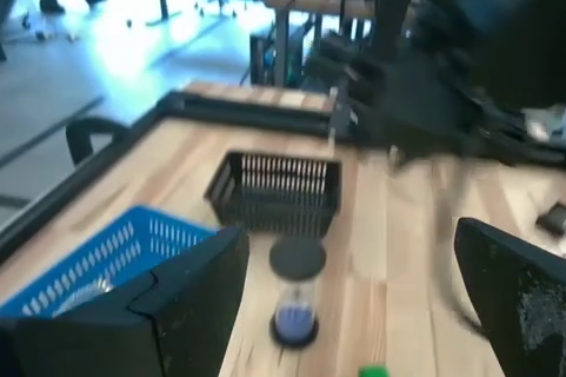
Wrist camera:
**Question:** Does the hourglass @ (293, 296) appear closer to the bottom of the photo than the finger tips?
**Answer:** Yes

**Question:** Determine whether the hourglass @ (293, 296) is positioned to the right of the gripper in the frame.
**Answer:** No

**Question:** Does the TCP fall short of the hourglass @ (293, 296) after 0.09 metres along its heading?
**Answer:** Yes

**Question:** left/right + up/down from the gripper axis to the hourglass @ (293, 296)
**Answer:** 0.036 metres left and 0.162 metres down

